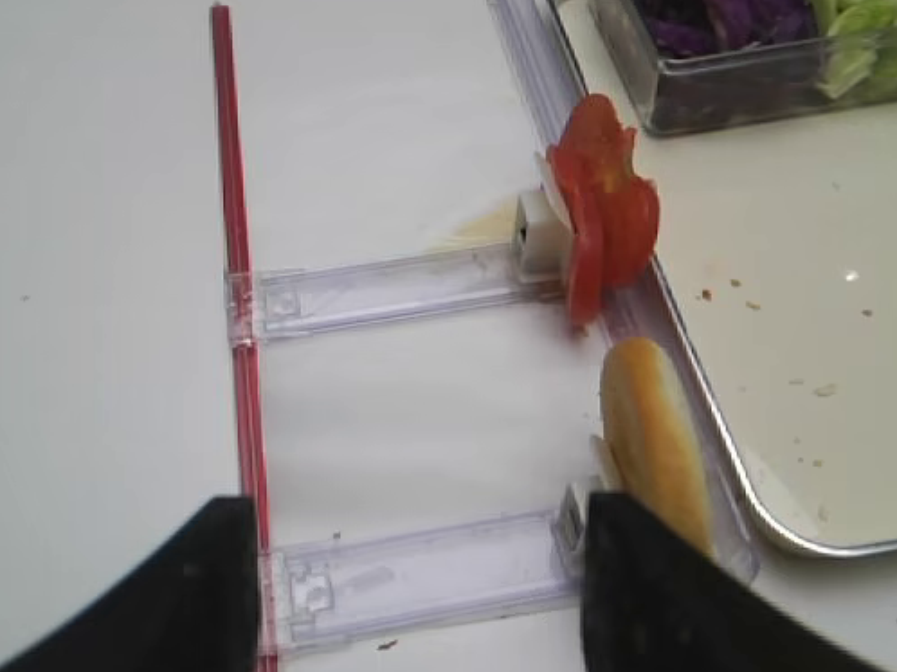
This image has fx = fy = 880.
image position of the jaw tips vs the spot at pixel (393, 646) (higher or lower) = higher
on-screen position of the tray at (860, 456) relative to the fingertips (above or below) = above
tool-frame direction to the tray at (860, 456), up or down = down
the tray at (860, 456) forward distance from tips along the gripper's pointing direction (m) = 0.211
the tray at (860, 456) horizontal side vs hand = right
